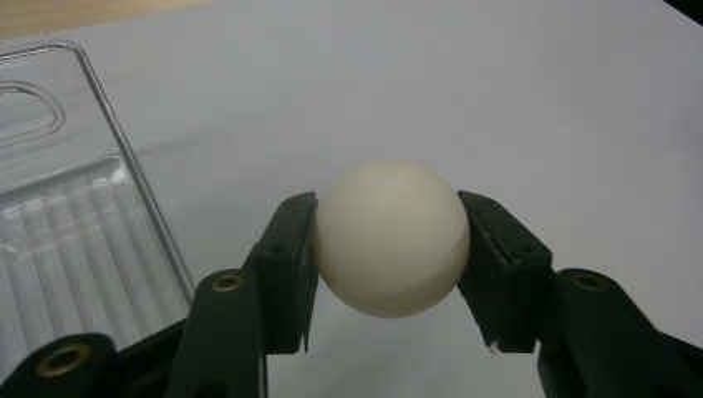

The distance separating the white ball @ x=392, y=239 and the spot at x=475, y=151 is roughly 21 centimetres.
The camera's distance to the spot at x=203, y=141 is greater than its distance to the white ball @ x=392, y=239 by 16 centimetres.
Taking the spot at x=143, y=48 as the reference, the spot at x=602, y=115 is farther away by 5 centimetres.
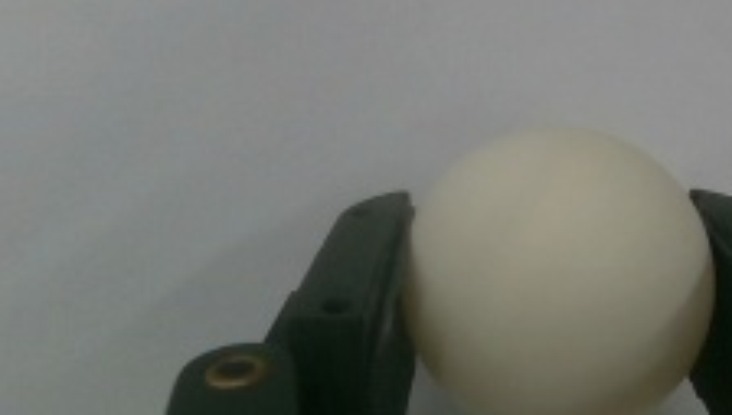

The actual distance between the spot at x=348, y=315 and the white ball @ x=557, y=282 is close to 2 centimetres.
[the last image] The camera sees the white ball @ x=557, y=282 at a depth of 7 centimetres.
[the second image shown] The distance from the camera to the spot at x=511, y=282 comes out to 8 centimetres.
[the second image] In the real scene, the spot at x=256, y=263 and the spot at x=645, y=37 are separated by 10 centimetres, point to point.
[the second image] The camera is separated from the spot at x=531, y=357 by 7 centimetres.
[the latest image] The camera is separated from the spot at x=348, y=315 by 7 centimetres.
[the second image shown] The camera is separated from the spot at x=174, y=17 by 15 centimetres.
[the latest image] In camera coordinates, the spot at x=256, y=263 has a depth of 13 centimetres.
